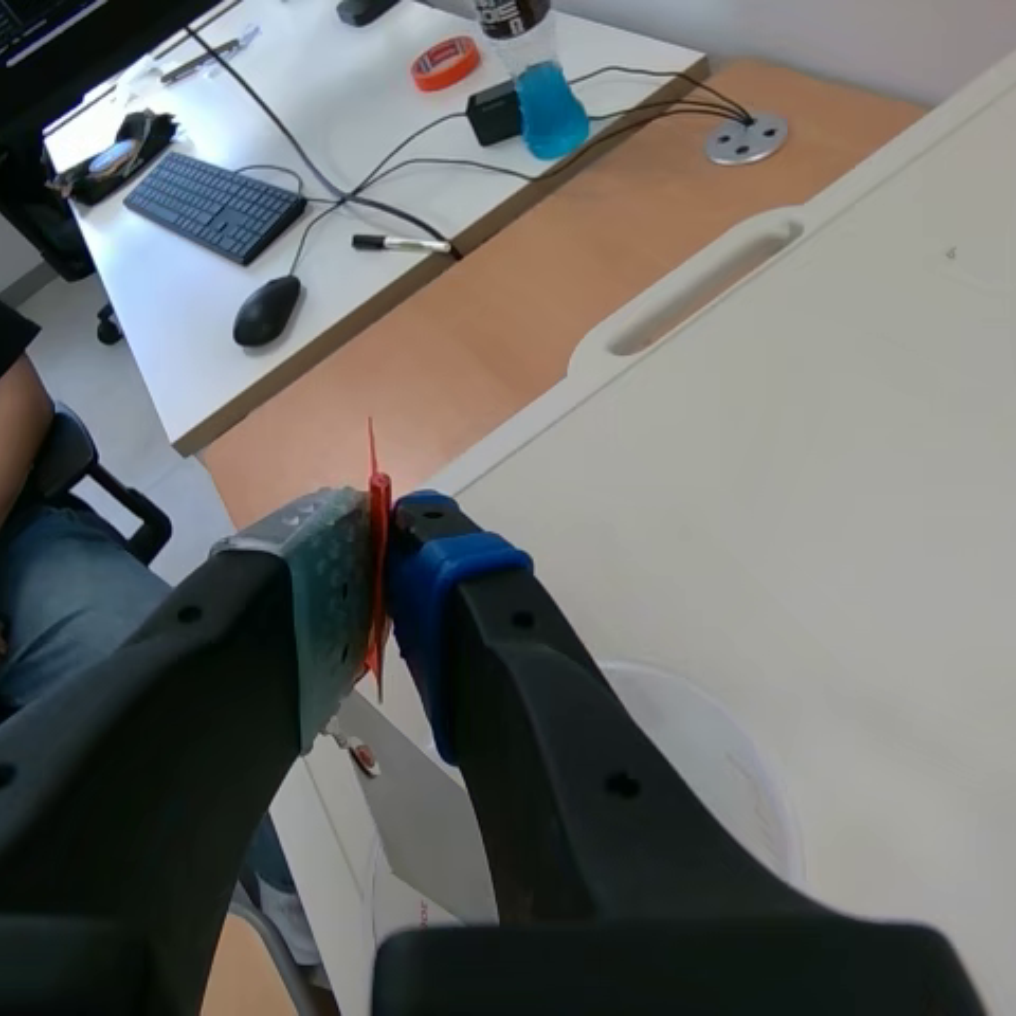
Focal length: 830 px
If the monitor were pushed to the right in the image, would it end up nearer the photo's centre?
yes

Were the keyboard @ (233, 212) exchanged with an item placed at the very middle of the picture, in which direction, right or left, would the keyboard @ (233, 212) be carried?
right

To increase the gap between the monitor and the blue solution by moving only the monitor, do I sweep it left or right in the image?
left

